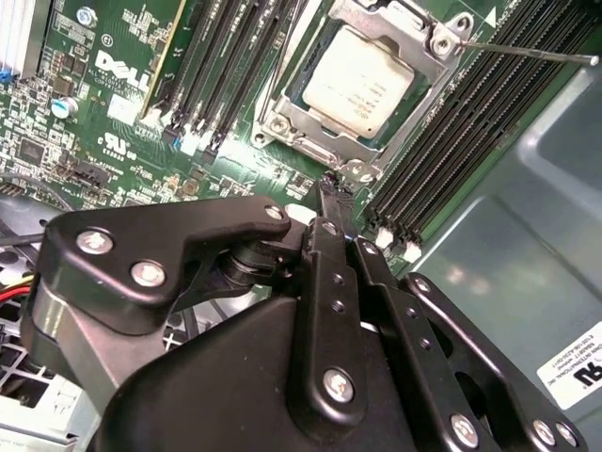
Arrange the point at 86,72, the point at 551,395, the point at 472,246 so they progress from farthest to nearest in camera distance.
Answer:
the point at 472,246
the point at 86,72
the point at 551,395

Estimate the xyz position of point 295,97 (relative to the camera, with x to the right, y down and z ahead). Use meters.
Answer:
(-0.002, -0.061, 0.180)

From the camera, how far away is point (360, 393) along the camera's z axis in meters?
0.065

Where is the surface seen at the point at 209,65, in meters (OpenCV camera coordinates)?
(-0.042, -0.074, 0.173)

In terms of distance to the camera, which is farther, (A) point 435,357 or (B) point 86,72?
(B) point 86,72

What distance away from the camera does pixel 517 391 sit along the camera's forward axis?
89 mm

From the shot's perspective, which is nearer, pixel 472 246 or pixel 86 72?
pixel 86 72

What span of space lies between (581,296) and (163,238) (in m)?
0.146

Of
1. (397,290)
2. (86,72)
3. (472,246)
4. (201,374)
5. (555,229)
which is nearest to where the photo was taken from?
(201,374)

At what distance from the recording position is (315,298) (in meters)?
0.083

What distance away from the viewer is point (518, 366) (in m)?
0.145

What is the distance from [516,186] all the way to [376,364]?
0.147 m

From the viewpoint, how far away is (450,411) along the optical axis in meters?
0.069

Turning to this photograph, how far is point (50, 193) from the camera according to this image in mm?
208

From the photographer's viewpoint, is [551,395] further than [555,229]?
No

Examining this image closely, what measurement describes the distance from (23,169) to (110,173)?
0.154 feet

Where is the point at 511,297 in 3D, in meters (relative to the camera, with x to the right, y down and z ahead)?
(0.093, 0.032, 0.162)

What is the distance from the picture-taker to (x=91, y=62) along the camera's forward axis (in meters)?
0.174

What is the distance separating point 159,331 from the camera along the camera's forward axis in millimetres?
72

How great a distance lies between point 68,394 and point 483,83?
0.887 ft

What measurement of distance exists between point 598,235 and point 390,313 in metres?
0.103

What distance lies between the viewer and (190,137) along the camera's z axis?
0.177 meters

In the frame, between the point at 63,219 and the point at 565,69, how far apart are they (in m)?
0.218
